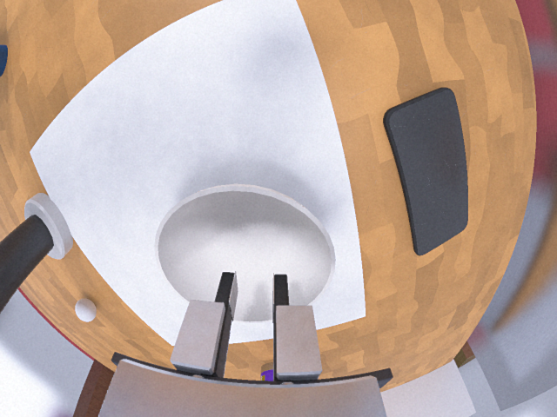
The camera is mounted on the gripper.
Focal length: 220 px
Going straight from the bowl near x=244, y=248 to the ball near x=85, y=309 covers 29.9 centimetres.
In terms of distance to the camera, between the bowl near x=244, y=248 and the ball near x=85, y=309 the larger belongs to the ball.
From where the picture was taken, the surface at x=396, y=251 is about 20.7 centimetres away.
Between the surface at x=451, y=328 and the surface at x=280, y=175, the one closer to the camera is the surface at x=280, y=175.
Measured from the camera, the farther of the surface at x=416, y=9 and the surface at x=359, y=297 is the surface at x=359, y=297.
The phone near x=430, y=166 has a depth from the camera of 15.5 centimetres.
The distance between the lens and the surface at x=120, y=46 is 10.8 centimetres.
